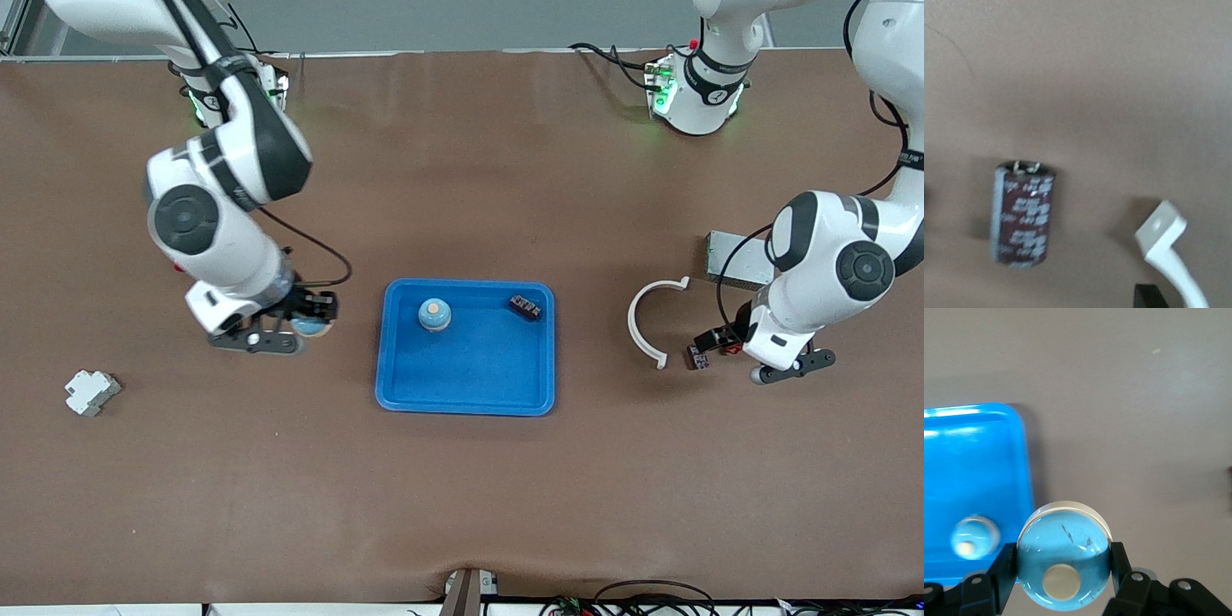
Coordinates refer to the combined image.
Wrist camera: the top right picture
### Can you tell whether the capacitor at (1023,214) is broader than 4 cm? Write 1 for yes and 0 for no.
0

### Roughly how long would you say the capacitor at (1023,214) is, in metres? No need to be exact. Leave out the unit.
0.05

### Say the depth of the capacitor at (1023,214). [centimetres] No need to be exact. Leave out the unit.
22

